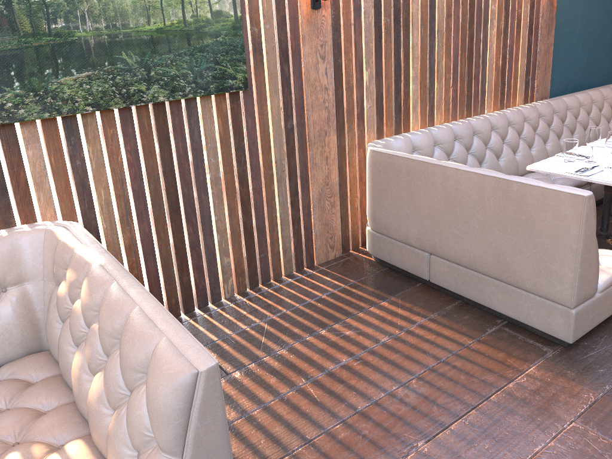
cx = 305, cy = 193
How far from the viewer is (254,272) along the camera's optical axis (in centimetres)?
361

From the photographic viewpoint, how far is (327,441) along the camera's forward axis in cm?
227

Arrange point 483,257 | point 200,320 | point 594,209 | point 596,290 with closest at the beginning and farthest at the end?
point 594,209 < point 596,290 < point 483,257 < point 200,320

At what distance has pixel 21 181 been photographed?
2.64 m

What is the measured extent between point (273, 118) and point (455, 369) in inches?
72.6

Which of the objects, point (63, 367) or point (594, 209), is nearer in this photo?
point (63, 367)

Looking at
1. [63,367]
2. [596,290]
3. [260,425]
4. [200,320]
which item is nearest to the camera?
[63,367]

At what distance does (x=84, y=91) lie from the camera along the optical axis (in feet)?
8.72

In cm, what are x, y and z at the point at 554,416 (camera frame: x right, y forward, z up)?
(109, 233, -98)

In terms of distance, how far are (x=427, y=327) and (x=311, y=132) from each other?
1482mm

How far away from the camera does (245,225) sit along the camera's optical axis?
3.48m

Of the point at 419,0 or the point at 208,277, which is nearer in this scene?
the point at 208,277

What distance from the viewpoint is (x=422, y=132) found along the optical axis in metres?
4.07

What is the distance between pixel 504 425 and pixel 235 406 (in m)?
1.22

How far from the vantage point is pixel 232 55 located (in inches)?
122

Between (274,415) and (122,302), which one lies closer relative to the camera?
(122,302)

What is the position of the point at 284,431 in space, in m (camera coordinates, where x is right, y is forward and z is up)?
(-0.09, 2.34, -1.05)

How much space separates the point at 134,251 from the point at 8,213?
0.69m

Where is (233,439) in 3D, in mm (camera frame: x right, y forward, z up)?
(-315, 2315, -1076)

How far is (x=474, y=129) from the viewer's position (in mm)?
4393

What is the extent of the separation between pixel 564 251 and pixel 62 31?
2.68 metres

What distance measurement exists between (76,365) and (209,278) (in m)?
1.39

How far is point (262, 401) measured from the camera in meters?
2.54
